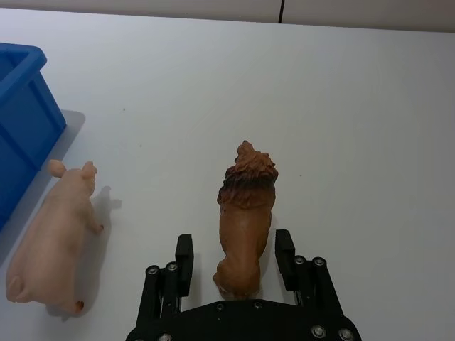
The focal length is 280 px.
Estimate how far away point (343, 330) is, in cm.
10.1
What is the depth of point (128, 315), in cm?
16.8
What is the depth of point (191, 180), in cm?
23.7
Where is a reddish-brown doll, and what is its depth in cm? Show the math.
Position in the image: (245, 214)
Endpoints: (220, 217), (270, 226)
Apparent size = √((270 − 220)² + (226 − 217)²) = 51 px
Physical size ≈ 3.2 cm
Depth = focal length × physical size / apparent size = 280 × 3.2 / 51 = 17.6 cm
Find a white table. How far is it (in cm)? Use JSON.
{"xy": [370, 128], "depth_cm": 28.0}
